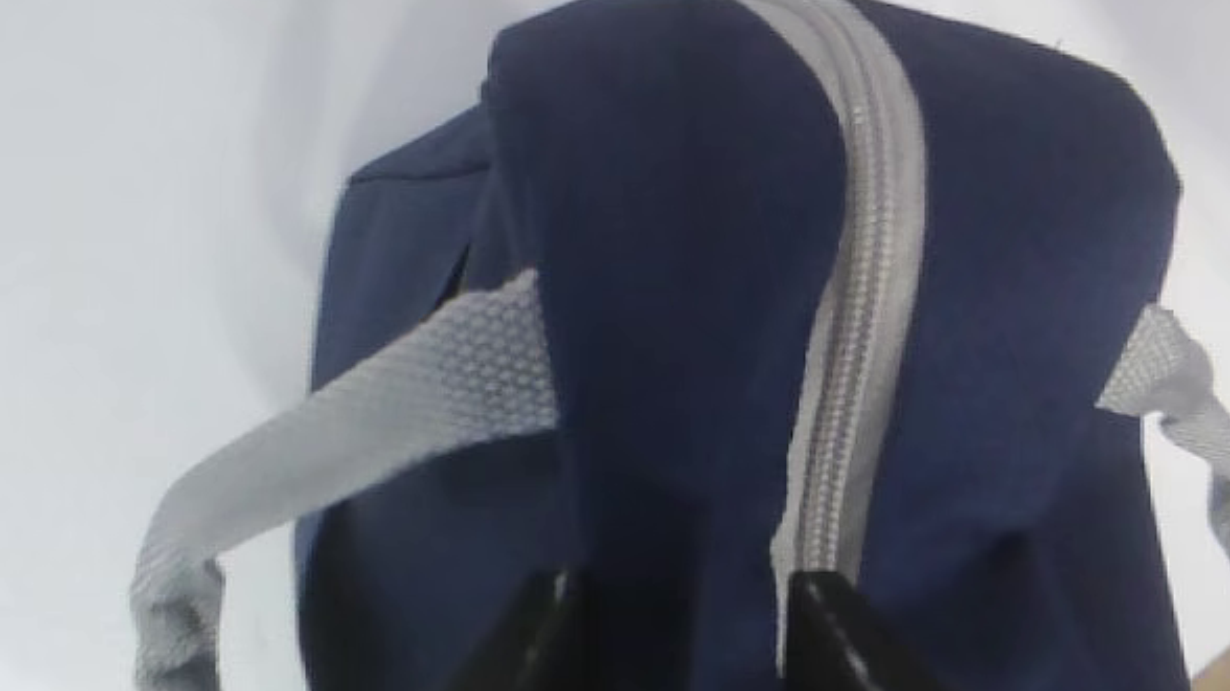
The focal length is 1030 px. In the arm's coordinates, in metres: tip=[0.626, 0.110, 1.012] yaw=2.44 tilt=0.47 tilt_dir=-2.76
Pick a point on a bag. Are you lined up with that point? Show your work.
Bag: at (764, 290)
Where the gripper would land: (683, 642)
Offset right in the picture ≈ 0.011 m
Offset up in the picture ≈ 0.043 m
Picture right, in the arm's axes = (cos(yaw), sin(yaw)) = (cos(2.44), sin(2.44)) = (-0.764, 0.645)
Picture up, in the arm's axes = (-sin(yaw), cos(yaw)) = (-0.645, -0.764)
Move = offset right × picture right + offset up × picture up = 0.011 × (-0.764, 0.645) + 0.043 × (-0.645, -0.764) = (-0.036, -0.026) m
New position = tip + move = (0.626, 0.110) + (-0.036, -0.026) = (0.590, 0.084) m
Length of the move = √((-0.036)² + (-0.026)²) = 0.044 m
Lined up (within 0.02 m)? 0.044 ≥ 0.02, so no
